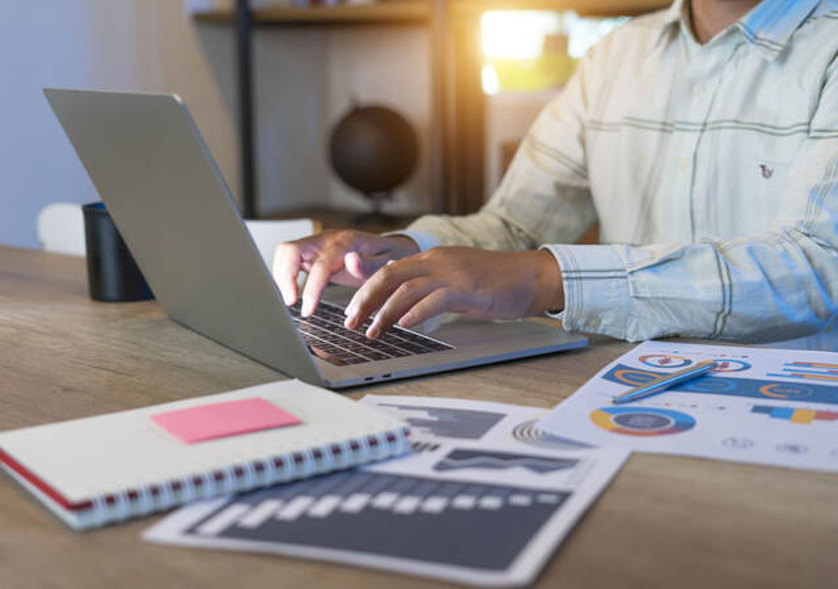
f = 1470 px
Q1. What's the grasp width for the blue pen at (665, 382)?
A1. I'd put it at 0.9 centimeters.

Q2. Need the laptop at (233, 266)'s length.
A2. 41.1 centimeters or so.

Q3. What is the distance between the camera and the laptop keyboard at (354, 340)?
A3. Depth: 107.9 centimeters.

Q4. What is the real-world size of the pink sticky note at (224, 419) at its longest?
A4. It measures roughly 8.3 centimeters.

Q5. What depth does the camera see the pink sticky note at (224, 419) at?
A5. Depth: 86.7 centimeters.

